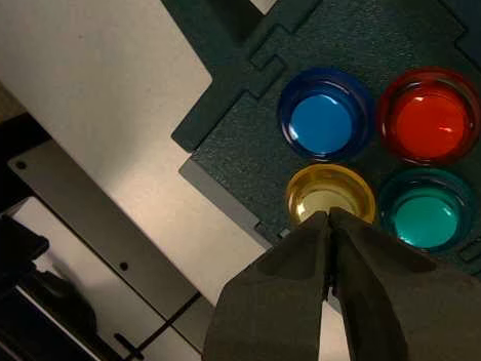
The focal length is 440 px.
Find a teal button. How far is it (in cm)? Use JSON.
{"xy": [427, 211], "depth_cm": 14.5}
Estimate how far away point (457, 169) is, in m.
0.145
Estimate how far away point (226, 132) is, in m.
0.160
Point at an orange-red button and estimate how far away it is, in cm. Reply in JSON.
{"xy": [429, 120], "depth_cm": 13.3}
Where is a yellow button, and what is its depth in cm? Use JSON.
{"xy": [329, 193], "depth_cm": 15.2}
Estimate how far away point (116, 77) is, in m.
0.263
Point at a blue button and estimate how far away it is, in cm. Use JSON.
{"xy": [323, 122], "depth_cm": 14.2}
